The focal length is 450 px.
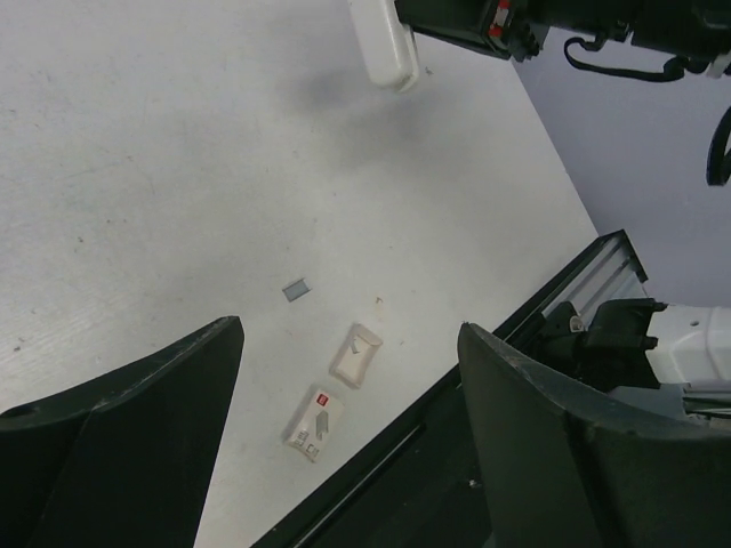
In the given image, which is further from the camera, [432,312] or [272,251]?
[432,312]

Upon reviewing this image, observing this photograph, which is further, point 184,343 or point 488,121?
point 488,121

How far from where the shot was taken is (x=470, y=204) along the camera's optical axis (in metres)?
0.552

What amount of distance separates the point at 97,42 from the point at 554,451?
44.3 centimetres

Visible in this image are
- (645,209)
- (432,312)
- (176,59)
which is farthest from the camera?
(645,209)

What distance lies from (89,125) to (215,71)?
124 mm

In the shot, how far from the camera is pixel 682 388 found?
0.719 metres

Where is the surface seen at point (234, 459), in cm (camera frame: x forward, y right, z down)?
(35.2, -10.1, 14.2)

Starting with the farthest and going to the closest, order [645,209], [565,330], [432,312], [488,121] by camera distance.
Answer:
1. [645,209]
2. [488,121]
3. [565,330]
4. [432,312]

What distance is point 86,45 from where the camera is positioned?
35.9 cm

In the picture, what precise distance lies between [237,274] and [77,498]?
0.326 metres

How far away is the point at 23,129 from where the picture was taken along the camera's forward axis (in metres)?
0.324

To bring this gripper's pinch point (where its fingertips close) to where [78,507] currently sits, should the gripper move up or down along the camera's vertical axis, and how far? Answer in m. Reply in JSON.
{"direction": "down", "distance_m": 0.018}

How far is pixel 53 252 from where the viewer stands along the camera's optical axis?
1.043 feet

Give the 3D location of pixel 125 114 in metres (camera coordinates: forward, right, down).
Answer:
(0.364, -0.195, -0.134)

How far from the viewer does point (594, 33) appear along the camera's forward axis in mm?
267

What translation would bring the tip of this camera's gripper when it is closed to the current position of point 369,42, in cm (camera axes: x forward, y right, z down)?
(15.5, 0.9, -17.8)

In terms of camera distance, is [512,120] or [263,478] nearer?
[263,478]

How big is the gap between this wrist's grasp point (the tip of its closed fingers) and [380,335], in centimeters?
30.0

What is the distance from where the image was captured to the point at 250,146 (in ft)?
1.365

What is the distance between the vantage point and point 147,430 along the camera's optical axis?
88mm

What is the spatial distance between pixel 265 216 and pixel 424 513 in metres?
0.318

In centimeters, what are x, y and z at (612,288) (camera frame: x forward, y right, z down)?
(68.0, 38.0, 1.4)

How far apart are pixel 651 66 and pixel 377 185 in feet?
1.376

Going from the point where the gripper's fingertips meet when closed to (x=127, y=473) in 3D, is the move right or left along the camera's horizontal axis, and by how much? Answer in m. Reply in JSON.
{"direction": "left", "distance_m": 0.038}

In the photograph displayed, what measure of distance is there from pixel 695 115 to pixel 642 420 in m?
0.679

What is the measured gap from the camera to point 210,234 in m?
0.380
